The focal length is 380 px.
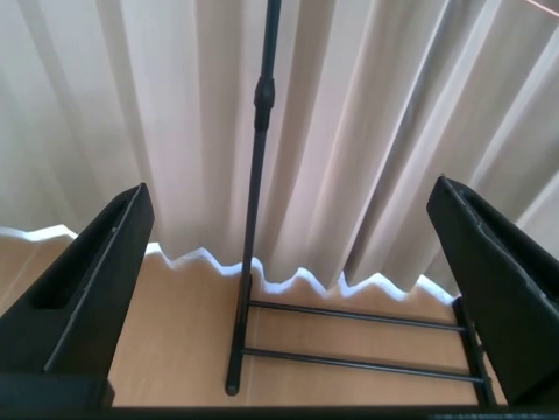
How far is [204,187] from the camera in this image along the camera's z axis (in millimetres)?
1098

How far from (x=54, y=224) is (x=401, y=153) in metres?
1.178

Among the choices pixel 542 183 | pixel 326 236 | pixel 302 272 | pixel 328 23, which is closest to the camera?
pixel 328 23

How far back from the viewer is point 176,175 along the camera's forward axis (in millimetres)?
1061

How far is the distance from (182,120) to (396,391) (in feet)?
3.214

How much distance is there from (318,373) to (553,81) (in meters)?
0.951

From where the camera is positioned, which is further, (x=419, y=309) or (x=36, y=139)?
(x=419, y=309)

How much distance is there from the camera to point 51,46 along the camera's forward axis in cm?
82.2

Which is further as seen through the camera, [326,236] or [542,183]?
[326,236]

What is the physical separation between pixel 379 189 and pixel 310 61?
407mm

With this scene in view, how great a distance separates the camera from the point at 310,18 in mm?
725

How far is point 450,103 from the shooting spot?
0.852m

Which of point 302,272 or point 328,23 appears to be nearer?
point 328,23

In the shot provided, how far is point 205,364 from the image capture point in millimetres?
1127

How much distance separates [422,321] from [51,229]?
1.341 m

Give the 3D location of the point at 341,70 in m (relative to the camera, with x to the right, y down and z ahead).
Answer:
(0.132, -0.296, 0.815)

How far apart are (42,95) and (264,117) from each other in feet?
2.070

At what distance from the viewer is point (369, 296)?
1359mm

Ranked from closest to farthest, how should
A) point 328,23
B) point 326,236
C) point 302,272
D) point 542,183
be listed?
point 328,23, point 542,183, point 326,236, point 302,272

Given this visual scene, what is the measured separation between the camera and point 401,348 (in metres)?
1.234

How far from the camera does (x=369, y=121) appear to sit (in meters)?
0.896

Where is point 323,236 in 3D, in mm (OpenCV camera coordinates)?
(136, 82, 1204)

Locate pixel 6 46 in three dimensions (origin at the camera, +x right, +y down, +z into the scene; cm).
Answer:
(-61.5, -36.9, 82.8)
